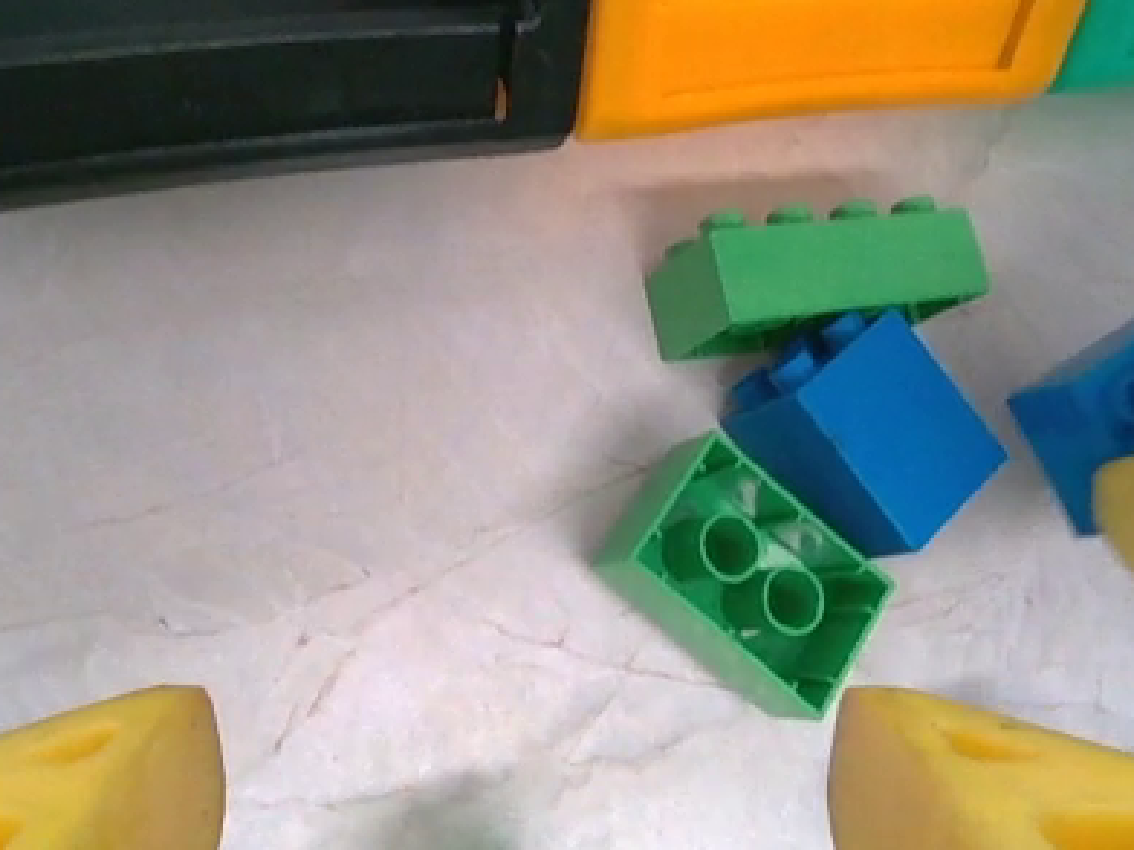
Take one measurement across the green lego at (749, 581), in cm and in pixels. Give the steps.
Real span: about 5.1 cm
Opposite edges: (642, 490), (849, 667)
Span in pixels = sqrt((849 - 642)^2 + (667 - 490)^2) = 272 px
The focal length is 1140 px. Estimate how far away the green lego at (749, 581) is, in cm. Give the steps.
Distance from the camera = focal length * real span / span in pixels = 1140 * 5.1 / 272 = 21.4 cm
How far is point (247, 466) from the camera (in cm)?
21.2
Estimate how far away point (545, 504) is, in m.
0.228
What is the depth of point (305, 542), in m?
0.212
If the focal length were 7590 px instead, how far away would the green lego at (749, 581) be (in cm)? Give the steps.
Distance from the camera = focal length * real span / span in pixels = 7590 * 5.1 / 272 = 142.3 cm
